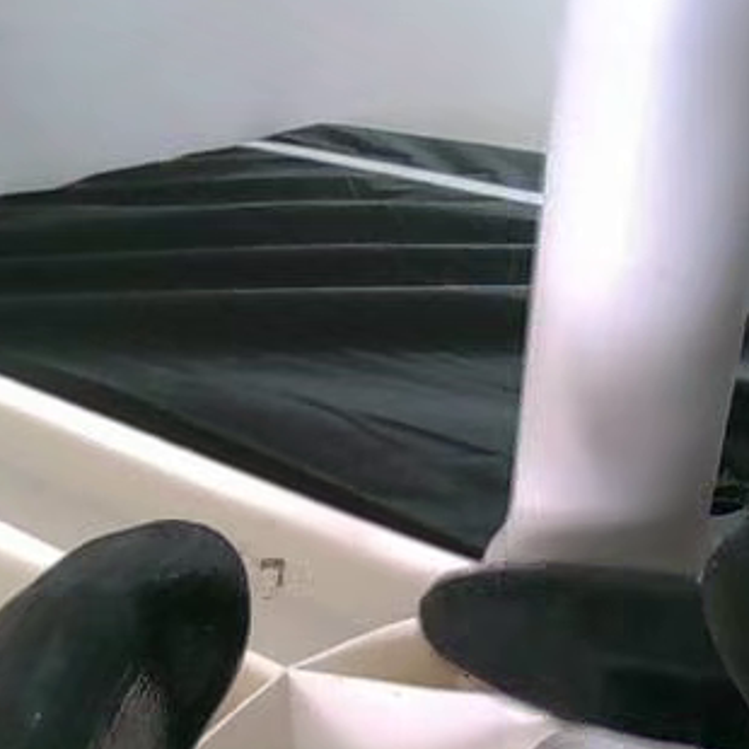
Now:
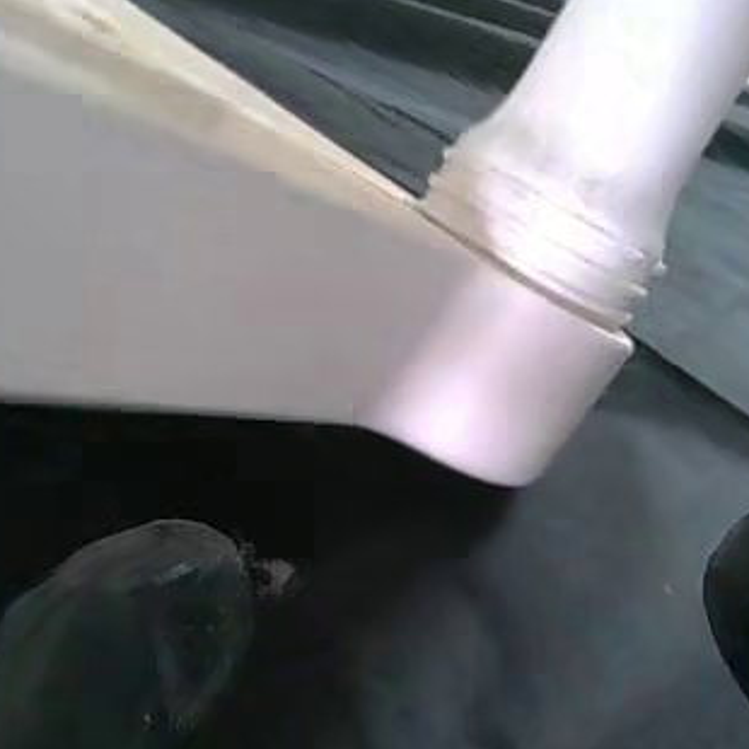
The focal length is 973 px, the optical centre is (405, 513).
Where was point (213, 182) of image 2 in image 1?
out of view
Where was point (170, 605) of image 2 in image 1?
on the gripper
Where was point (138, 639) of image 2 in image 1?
on the gripper
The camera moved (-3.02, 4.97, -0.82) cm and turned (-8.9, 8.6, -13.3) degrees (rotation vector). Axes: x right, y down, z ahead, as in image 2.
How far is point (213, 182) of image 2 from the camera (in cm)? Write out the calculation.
In image 1: out of view, so can't triangulate
Depth ≈ 11.1 cm
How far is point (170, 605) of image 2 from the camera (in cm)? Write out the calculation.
In image 1: it moves with the camera, so can't triangulate
Depth ≈ 8.2 cm
